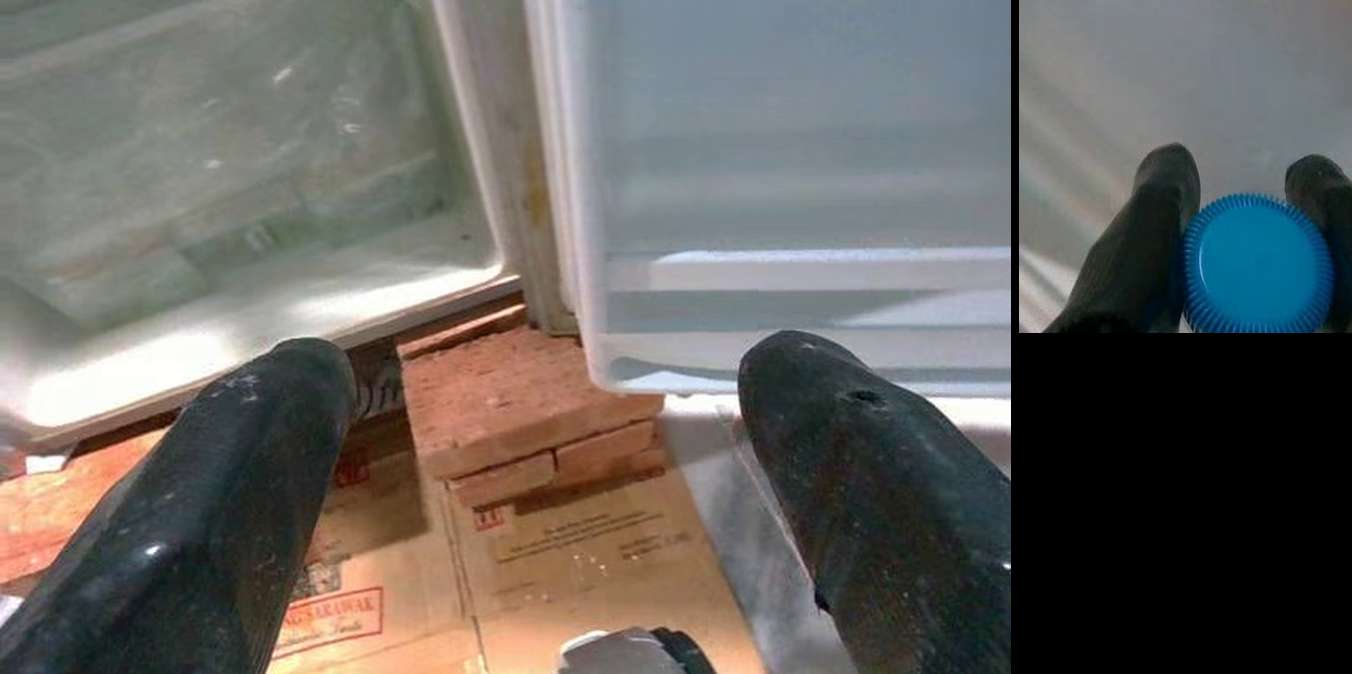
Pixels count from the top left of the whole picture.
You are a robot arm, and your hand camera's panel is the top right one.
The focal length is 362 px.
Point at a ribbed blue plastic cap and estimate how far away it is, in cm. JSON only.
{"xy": [1258, 276], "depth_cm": 6.5}
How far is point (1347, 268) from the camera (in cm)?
6.1
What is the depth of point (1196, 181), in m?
0.092
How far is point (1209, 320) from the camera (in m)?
0.062
